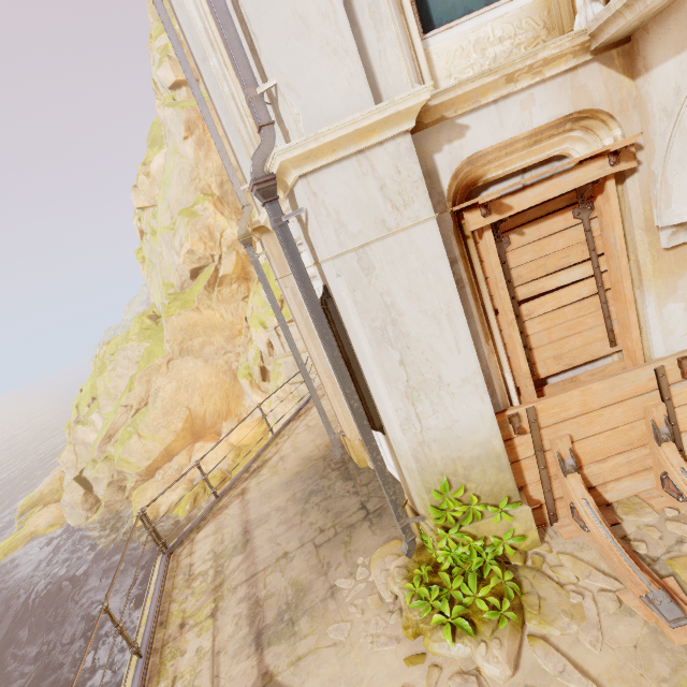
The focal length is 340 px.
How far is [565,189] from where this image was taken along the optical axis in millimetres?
3145

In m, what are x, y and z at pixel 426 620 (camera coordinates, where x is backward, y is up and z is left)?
(-3.49, -2.82, -0.84)

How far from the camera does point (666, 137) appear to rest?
2.90 m

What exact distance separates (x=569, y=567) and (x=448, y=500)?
137 centimetres

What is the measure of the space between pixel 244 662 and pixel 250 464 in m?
4.43

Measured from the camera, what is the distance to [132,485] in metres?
25.7

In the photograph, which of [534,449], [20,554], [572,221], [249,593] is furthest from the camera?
[20,554]

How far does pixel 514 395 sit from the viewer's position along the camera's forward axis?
387 cm

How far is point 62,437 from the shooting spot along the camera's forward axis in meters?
67.3

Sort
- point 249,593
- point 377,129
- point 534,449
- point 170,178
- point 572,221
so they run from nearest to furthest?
point 377,129
point 572,221
point 534,449
point 249,593
point 170,178

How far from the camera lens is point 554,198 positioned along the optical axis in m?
3.41

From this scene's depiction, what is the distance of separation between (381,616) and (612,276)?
443 centimetres

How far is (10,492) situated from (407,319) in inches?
2568

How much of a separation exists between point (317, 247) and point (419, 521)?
3237mm

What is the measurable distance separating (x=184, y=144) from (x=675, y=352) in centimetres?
2659

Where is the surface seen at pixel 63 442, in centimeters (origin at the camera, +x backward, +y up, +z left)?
(-6228, -1800, 5070)

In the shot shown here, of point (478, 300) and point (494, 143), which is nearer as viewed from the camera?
point (494, 143)

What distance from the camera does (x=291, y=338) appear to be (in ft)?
20.0

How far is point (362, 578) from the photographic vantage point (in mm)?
4355

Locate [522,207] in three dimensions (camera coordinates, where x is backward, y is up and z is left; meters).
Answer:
(-3.19, 1.26, -1.66)

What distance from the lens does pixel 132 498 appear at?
992 inches

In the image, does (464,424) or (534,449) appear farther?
(534,449)

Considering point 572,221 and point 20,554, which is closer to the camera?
point 572,221
